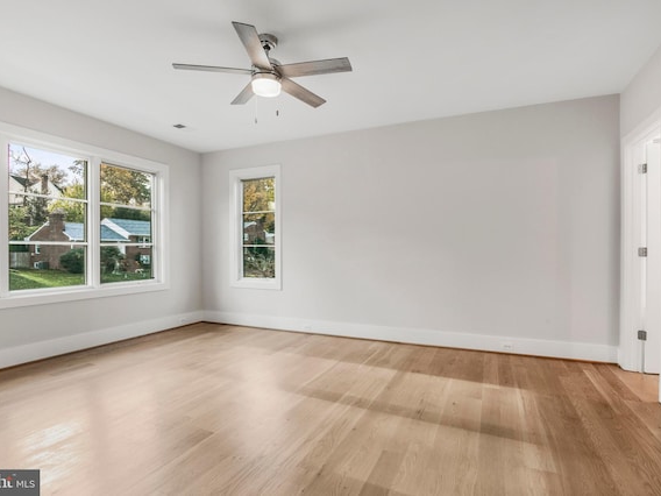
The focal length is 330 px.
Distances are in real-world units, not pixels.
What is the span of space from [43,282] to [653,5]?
6.13m

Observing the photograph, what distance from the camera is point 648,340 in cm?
328

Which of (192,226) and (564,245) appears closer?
(564,245)

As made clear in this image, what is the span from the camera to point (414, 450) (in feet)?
6.78

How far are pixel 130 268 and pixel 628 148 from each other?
6.28 metres

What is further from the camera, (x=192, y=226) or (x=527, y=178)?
(x=192, y=226)

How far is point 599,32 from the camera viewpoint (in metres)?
2.52

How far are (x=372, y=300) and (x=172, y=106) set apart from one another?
349 centimetres

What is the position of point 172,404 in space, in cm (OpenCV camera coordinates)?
(-127, 126, 269)

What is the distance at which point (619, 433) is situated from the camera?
7.33 feet

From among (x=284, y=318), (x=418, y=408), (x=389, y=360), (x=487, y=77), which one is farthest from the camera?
(x=284, y=318)

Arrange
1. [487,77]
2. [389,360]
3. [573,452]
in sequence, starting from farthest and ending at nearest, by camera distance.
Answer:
[389,360] → [487,77] → [573,452]

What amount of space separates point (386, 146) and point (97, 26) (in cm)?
328

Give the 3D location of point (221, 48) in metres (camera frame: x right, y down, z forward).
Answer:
(-0.90, -1.65, 2.76)

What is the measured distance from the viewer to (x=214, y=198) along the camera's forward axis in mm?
5824

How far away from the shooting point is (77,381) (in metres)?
3.16

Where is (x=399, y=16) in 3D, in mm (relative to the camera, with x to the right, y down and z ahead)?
(494, -1646, 2379)

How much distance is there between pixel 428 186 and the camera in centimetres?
436

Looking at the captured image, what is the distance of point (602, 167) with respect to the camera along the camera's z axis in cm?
363

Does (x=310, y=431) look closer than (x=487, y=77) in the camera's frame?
Yes

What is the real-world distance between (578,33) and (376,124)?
7.72ft

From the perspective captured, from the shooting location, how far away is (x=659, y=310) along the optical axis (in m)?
3.17

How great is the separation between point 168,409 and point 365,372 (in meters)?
1.82
